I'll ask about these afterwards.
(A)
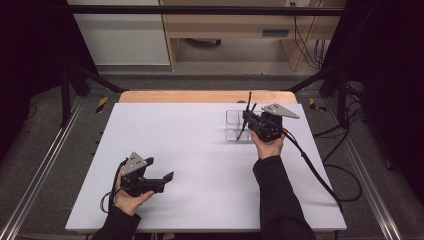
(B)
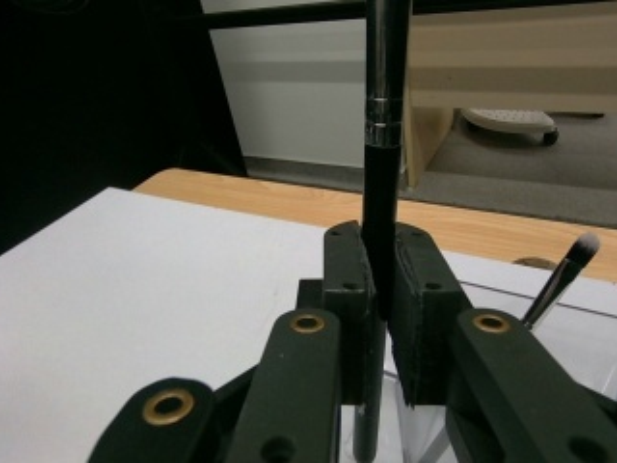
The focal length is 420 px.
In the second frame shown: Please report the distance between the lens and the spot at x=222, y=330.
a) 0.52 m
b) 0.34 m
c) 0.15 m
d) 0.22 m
b
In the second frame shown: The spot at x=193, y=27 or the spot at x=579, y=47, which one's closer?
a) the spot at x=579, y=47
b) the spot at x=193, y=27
a
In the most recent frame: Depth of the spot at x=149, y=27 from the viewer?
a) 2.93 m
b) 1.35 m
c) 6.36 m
b
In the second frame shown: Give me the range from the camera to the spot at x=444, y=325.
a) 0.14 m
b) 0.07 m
b
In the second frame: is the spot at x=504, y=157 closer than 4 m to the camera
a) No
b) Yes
b
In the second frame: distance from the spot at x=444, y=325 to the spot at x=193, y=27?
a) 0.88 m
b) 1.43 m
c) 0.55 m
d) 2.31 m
b
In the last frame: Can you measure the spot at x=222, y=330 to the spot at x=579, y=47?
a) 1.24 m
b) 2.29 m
a
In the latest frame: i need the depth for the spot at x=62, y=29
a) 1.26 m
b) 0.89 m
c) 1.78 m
a
